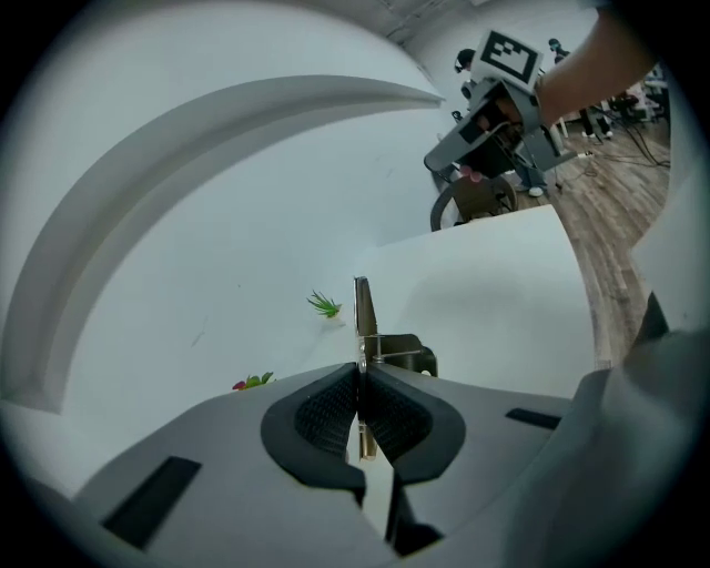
Which object has the greater depth, pixel (x=292, y=220) or pixel (x=434, y=185)?
pixel (x=434, y=185)

Which object has the greater depth, pixel (x=404, y=288) or pixel (x=314, y=382)?
pixel (x=404, y=288)

Which object has the greater depth, pixel (x=407, y=269) or pixel (x=374, y=134)?
pixel (x=374, y=134)

How far does pixel (x=213, y=241) lie from the point of view of this shot (millimeters)? No need to be exact.
Approximately 375 mm.

how far apart pixel (x=292, y=220) and pixel (x=374, y=134)
In millimeters, please. No need to be exact.
Around 828 mm, point to point.

